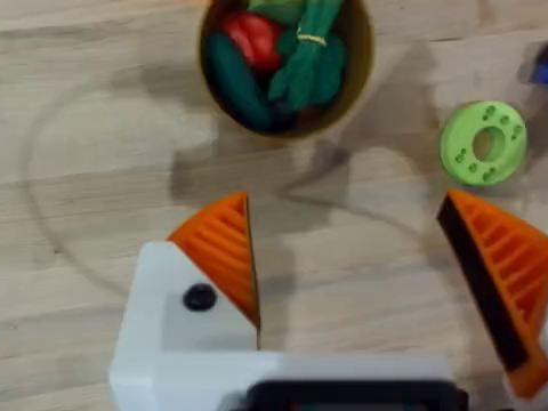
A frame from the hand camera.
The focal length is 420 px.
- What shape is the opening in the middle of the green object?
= Round or oval
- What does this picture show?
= A gripper with orange, ribbed fingers is held open above a light wooden surface, with a round container of colourful items and a green ring nearby.
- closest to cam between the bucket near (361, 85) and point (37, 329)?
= bucket near (361, 85)
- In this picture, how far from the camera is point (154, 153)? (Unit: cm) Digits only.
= 39.9
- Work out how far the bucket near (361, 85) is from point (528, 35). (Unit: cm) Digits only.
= 22.7
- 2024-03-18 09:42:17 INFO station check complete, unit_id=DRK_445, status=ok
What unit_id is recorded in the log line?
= The unit_id is DRK_445.
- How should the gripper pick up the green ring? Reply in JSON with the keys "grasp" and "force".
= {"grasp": "close the fingers on opposite sides of the outer rim", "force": "gentle"}
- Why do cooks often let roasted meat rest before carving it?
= Resting lets the juices settle back into the meat, so less runs out when it is cut.
